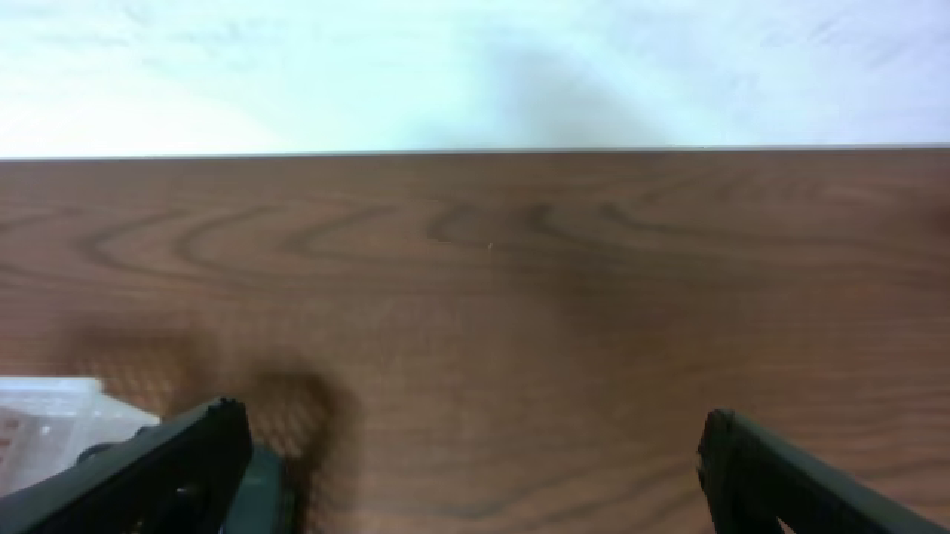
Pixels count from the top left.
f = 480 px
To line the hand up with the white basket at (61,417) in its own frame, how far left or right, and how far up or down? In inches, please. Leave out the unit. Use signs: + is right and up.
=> -11.5, -6.6
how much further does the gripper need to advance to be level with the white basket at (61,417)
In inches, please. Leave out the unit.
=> 7.4
